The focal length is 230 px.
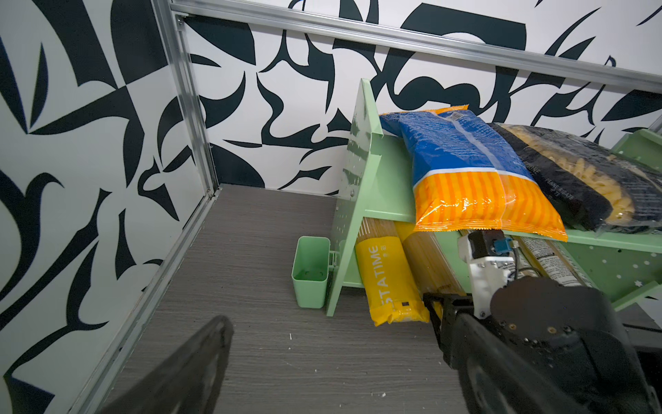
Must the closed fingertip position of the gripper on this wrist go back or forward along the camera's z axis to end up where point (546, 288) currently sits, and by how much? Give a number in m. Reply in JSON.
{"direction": "forward", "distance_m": 0.081}

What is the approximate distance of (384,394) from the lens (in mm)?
371

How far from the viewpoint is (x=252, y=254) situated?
1.720 feet

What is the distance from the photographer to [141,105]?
425 millimetres

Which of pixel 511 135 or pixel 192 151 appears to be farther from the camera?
pixel 192 151

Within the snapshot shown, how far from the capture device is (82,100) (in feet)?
1.05

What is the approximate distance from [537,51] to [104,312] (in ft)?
3.22

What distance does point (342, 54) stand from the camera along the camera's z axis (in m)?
0.51

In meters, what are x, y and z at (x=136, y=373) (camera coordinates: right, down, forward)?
(-0.309, 0.249, 0.350)

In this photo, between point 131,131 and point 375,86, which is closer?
point 131,131

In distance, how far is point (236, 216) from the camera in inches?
23.48

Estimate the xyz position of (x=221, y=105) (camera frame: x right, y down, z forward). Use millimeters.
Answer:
(-294, -215, 576)

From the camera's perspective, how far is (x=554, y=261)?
1.381 feet

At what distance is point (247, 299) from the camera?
451 millimetres

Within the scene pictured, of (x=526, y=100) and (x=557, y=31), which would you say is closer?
(x=557, y=31)

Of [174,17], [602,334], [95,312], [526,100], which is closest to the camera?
[602,334]

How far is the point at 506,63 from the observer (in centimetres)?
49.8

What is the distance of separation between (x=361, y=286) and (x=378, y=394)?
16.4cm

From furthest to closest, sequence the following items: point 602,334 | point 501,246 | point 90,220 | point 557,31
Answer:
point 557,31 > point 90,220 > point 501,246 > point 602,334

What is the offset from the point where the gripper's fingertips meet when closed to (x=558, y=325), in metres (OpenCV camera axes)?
(0.144, 0.028, 0.058)

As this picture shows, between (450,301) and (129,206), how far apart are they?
553mm

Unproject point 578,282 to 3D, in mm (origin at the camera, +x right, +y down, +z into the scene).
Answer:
(406, 135, 393)

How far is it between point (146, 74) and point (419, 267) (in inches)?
23.05

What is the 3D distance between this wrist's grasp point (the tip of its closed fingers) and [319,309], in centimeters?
39.5

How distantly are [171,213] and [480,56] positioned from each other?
2.524 ft

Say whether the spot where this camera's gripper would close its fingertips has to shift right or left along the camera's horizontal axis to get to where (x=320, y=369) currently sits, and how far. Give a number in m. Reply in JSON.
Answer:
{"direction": "left", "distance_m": 0.031}

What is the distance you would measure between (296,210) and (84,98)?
0.43 metres
